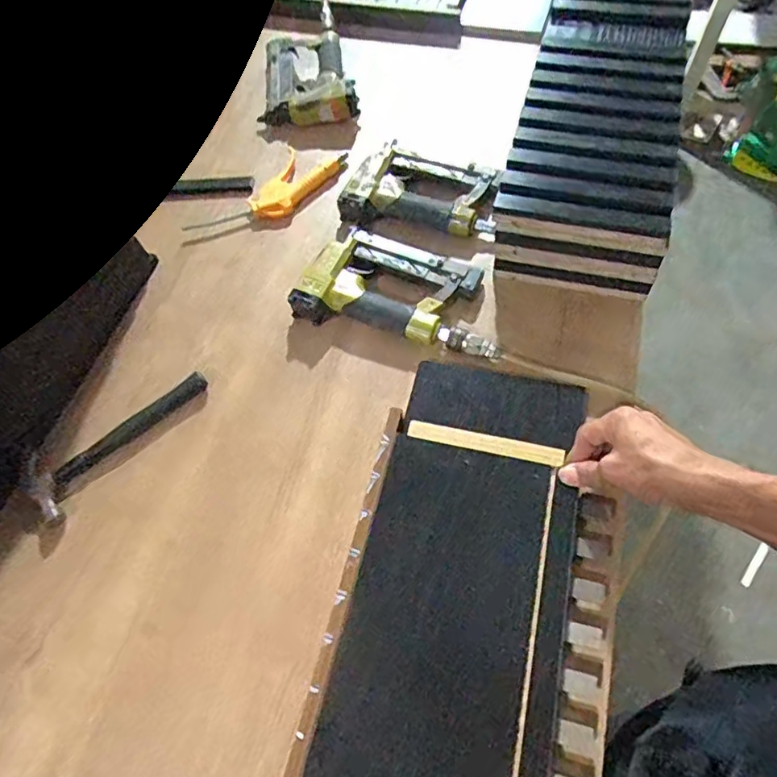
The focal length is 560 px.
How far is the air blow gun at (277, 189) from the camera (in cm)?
75.5
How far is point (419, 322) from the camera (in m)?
0.636
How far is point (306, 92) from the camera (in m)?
0.828
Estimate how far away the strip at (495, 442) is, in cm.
53.9
